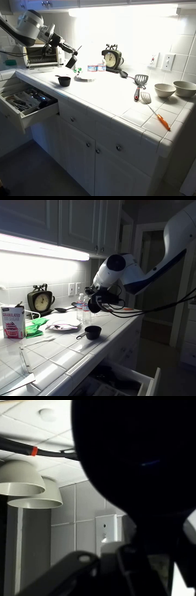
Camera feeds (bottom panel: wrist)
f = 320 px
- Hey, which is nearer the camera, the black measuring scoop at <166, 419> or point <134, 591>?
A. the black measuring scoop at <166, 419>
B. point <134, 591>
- B.
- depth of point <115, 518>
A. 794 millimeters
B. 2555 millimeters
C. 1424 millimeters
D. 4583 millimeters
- A.
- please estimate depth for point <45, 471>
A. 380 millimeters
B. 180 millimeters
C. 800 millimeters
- C.
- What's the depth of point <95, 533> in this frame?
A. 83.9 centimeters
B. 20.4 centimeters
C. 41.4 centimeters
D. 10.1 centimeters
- A.
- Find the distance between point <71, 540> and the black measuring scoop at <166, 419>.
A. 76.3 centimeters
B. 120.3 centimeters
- A.
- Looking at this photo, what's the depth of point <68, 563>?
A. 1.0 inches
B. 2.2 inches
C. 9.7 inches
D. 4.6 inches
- D.
